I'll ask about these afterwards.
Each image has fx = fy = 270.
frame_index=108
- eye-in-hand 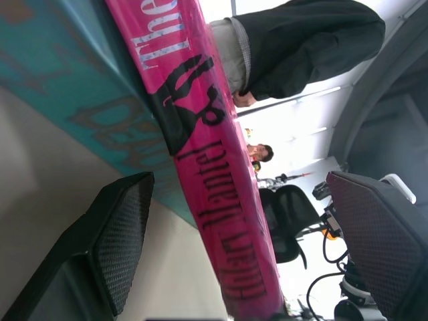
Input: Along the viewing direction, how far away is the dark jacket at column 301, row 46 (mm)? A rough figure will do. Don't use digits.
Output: Eight hundred seventy-one millimetres.
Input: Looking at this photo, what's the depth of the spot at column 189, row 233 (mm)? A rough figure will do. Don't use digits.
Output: Two hundred six millimetres.
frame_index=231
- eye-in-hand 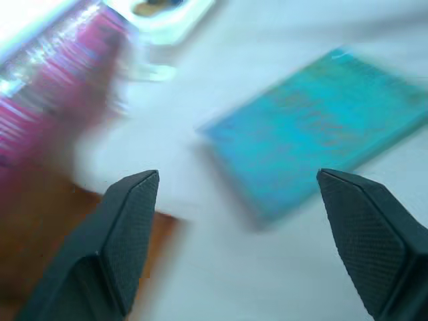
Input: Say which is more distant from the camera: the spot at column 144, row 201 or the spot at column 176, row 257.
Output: The spot at column 176, row 257.
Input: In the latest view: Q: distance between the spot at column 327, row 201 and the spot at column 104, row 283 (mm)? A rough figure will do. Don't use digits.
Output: Seventy-eight millimetres.
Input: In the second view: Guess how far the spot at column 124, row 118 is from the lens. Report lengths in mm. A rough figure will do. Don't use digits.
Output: Three hundred seventy-nine millimetres.
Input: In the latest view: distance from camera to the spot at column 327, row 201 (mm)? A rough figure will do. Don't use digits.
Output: Ninety-eight millimetres.
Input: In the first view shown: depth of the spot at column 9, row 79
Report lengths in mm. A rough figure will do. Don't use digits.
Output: Seventy-two millimetres.
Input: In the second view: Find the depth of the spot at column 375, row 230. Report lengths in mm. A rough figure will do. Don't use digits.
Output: Sixty-nine millimetres.
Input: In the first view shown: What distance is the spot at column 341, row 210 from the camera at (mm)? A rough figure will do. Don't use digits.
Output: Ninety millimetres.
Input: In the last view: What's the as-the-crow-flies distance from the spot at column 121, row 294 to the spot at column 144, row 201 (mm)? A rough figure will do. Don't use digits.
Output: Twenty-nine millimetres.
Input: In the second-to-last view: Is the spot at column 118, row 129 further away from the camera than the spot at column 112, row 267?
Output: Yep.
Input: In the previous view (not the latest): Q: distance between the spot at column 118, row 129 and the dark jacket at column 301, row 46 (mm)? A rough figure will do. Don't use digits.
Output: Nine hundred twenty-three millimetres.
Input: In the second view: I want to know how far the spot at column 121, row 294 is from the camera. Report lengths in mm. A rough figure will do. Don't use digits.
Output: Sixty-five millimetres.
